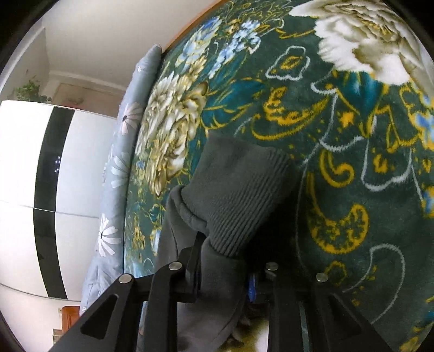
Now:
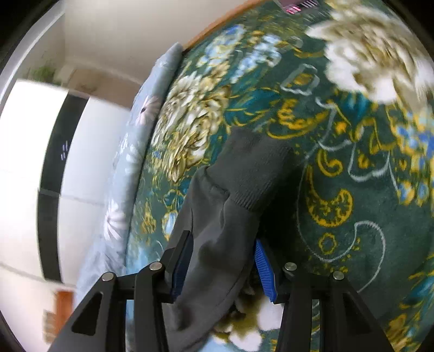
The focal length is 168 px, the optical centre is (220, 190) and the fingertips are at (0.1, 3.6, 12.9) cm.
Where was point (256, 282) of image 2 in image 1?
[253, 314]
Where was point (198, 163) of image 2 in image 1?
[179, 174]
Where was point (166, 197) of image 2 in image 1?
[152, 212]
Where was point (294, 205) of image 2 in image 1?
[292, 226]
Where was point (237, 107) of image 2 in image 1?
[215, 104]
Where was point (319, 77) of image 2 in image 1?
[310, 57]
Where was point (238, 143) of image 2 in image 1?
[216, 155]
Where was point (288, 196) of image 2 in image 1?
[284, 216]
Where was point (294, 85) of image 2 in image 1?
[280, 70]
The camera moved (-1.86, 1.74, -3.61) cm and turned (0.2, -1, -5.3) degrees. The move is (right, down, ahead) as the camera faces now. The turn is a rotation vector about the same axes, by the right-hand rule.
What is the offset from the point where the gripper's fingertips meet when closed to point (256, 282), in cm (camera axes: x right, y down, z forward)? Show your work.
Match in image 1: (253, 314)
Lens distortion: too large to triangulate
Depth ≈ 16.0 cm
Right of the camera ≈ 3.9 cm
Down from the camera ≈ 9.9 cm
Offset = (right, down, depth) - fingertips = (3.9, 9.9, 16.0) - (0.1, 3.6, 12.9) = (3.8, 6.3, 3.1) cm
Is that point where the fingertips would close? no
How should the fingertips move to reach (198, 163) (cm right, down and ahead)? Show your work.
Match in image 1: (179, 174)
Lens distortion: too large to triangulate
Depth ≈ 28.0 cm
Right of the camera = (x - centre x) · depth / focal length = (198 - 220) · 28.0 / 168 = -3.7 cm
Down from the camera = (y - centre y) · depth / focal length = (163 - 190) · 28.0 / 168 = -4.5 cm
Offset = (right, down, depth) - fingertips = (-3.7, -4.5, 28.0) - (0.1, 3.6, 12.9) = (-3.8, -8.1, 15.1) cm
Is that point where the fingertips would close? no
